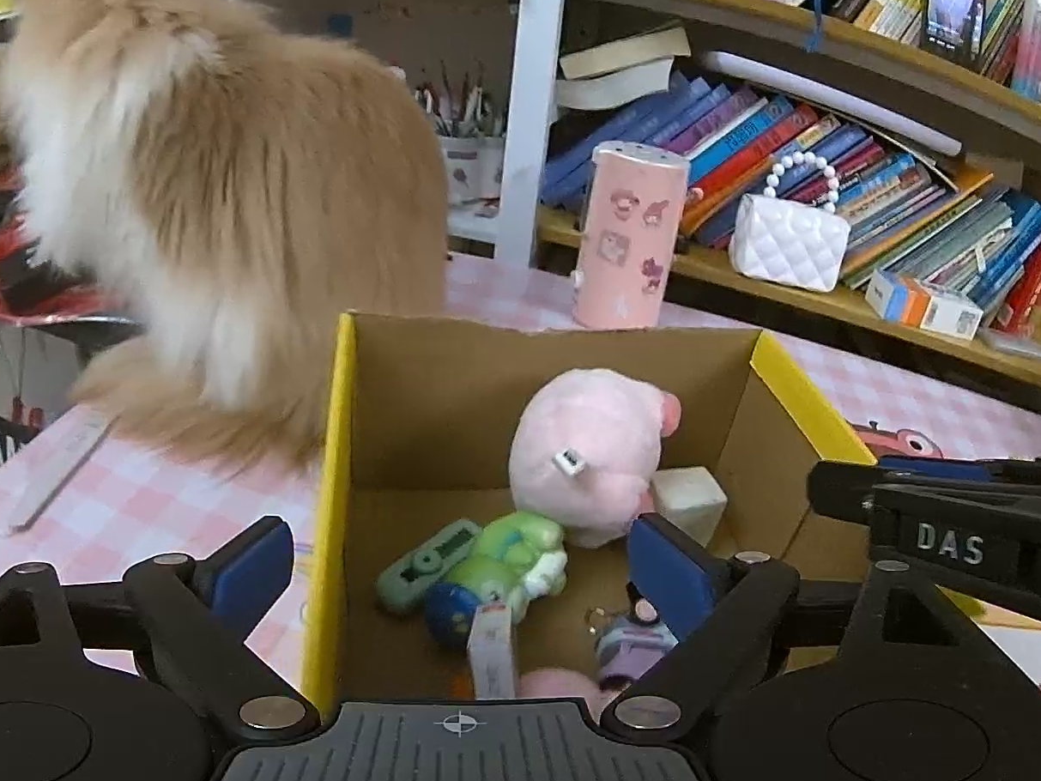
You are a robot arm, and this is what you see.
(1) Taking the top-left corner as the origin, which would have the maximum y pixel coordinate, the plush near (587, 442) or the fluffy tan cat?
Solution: the plush
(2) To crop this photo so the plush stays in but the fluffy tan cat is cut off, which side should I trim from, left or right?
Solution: left
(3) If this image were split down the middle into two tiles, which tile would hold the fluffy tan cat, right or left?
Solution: left
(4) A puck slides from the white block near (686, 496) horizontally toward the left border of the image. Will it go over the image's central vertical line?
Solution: yes
